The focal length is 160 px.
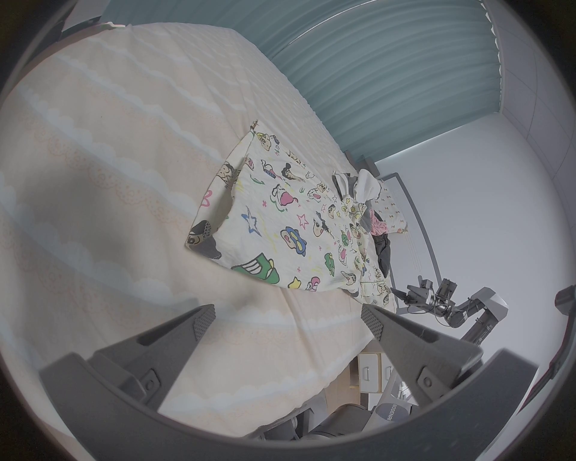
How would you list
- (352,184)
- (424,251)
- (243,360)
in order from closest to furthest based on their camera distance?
1. (243,360)
2. (352,184)
3. (424,251)

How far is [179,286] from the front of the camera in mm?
96

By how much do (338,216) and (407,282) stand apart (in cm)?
128.6

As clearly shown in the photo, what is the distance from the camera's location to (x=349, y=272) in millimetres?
331

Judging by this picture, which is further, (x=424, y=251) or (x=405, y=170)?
(x=405, y=170)

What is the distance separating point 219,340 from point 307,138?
606 mm

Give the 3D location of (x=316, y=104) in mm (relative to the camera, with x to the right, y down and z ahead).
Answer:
(258, -1139, 1160)

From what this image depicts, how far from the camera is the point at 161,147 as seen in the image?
0.113m

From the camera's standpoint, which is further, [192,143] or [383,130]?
[383,130]

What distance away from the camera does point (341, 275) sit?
0.949 feet

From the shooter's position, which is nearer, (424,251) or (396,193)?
(424,251)

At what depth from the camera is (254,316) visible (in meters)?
0.135

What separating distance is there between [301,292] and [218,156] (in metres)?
0.203

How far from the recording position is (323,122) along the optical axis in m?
1.328

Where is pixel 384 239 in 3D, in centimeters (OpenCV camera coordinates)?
(63.7, 6.1, 91.7)

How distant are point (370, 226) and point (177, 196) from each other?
68.9cm

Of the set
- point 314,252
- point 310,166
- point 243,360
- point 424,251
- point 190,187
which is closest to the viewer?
point 243,360

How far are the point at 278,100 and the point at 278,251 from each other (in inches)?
21.50

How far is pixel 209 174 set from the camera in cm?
15.0

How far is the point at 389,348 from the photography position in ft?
0.199

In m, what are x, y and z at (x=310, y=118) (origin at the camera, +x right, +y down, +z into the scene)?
(0.130, -0.620, 0.746)

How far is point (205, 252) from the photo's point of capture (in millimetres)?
104

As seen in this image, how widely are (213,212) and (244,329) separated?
110 millimetres
